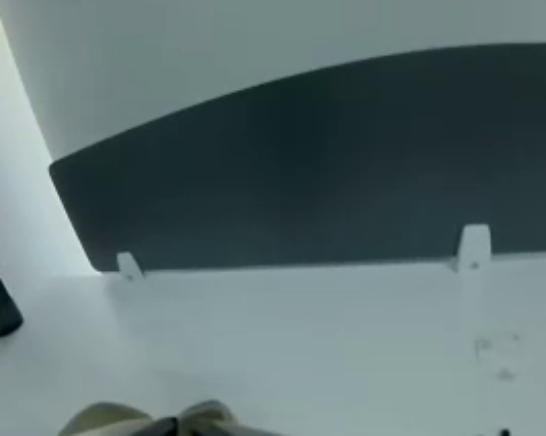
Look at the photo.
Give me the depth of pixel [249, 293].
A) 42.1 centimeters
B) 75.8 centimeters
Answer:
A) 42.1 centimeters
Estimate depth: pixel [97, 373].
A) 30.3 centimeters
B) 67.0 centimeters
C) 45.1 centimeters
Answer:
A) 30.3 centimeters
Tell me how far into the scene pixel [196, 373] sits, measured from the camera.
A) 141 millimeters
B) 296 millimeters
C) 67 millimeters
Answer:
B) 296 millimeters
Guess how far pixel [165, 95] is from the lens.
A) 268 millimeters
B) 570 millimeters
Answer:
B) 570 millimeters
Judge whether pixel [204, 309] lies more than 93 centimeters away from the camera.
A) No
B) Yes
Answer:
A) No
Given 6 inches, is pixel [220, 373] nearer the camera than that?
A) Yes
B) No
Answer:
B) No
